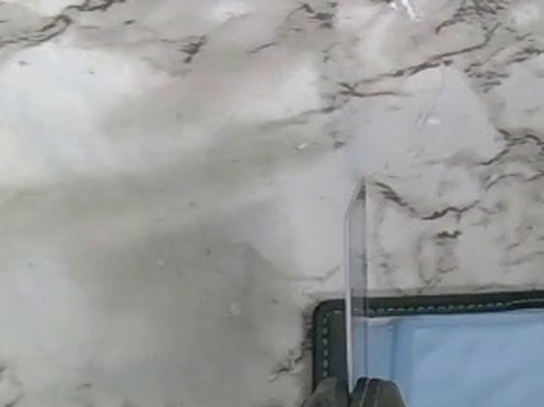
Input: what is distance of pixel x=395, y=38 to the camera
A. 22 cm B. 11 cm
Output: A.
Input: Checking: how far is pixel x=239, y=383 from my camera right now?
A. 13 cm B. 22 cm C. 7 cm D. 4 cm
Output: B.
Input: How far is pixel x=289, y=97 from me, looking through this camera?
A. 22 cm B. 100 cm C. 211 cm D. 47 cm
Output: A.
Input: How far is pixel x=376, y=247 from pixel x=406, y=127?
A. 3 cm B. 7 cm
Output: A.
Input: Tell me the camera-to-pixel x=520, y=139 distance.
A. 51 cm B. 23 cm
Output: B.
